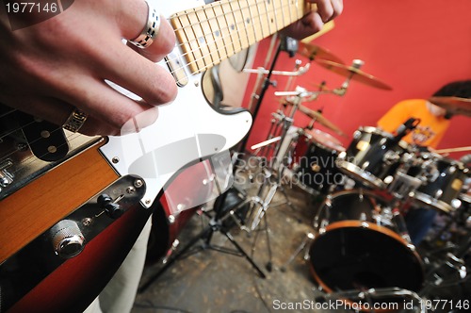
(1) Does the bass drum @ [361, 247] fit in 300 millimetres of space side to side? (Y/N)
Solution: N.
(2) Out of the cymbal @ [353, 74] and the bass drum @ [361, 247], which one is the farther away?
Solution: cymbal
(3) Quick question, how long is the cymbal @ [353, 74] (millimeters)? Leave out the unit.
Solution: 411
